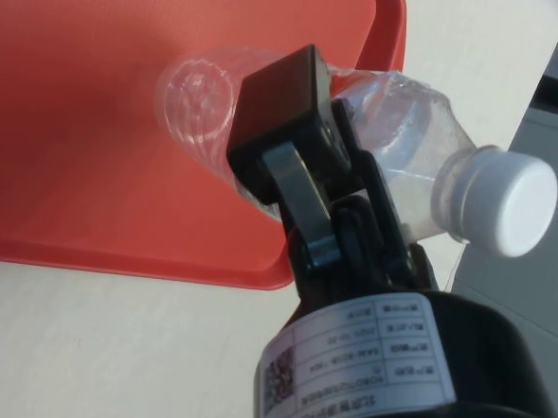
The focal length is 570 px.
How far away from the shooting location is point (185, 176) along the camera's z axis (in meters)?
0.402

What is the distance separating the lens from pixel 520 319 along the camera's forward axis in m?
1.190

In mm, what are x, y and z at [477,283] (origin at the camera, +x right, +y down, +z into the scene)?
(437, 164, 1282)

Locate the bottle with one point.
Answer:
(393, 183)

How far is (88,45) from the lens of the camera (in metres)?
0.335

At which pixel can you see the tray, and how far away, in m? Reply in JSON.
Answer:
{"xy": [81, 123], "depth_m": 0.349}

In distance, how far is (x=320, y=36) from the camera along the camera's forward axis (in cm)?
42.4

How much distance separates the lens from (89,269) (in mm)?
376

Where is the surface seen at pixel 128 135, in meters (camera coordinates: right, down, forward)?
(-0.096, -0.047, 0.368)

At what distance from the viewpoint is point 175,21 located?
359 millimetres

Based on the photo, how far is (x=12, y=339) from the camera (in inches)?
14.78

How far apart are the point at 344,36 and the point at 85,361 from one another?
0.305 meters

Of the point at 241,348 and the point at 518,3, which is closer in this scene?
the point at 241,348

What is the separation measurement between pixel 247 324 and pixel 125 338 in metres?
0.109

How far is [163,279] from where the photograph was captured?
1.357 ft

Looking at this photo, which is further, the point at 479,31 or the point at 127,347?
the point at 479,31

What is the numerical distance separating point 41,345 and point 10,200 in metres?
0.109

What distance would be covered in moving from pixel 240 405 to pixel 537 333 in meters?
0.840

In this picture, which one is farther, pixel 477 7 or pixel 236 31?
pixel 477 7
